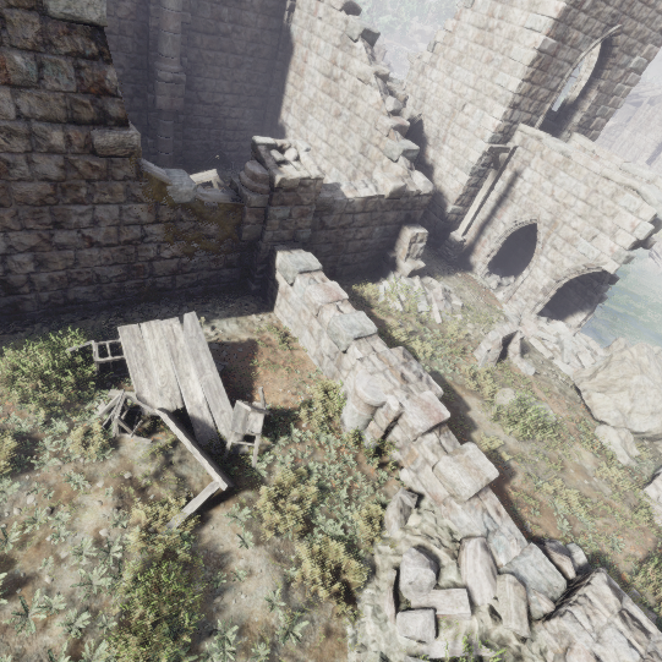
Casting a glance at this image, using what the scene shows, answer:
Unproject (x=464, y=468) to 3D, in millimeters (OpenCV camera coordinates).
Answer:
(2159, 2232, 6551)

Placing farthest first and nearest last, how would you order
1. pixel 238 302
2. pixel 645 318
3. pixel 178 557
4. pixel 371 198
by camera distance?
pixel 645 318
pixel 371 198
pixel 238 302
pixel 178 557

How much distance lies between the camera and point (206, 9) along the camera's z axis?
13502 mm

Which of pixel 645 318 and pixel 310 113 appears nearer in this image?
pixel 310 113

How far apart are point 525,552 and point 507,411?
12.8 ft

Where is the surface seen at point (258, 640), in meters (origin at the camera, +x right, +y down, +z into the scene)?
(-0.94, 3.96, 5.05)

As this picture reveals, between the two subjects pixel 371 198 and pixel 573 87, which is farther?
pixel 573 87

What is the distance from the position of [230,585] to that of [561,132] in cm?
1884

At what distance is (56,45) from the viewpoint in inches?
211

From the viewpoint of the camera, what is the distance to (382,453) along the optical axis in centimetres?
779

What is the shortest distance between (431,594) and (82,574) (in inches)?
185

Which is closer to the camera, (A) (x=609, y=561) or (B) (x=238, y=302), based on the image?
(A) (x=609, y=561)

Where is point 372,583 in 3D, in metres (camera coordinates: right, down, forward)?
(0.60, 3.72, 5.89)

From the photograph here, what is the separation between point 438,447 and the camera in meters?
7.01

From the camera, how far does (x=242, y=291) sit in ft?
34.3

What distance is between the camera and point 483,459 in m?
6.80

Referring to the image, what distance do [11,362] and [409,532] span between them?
762 cm

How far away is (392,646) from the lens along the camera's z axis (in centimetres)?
529

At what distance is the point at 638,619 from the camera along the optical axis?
560 cm

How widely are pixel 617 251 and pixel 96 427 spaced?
14543 millimetres

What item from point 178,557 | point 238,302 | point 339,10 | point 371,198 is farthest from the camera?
point 339,10

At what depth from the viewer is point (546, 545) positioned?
703 cm

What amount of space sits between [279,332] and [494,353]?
5932mm
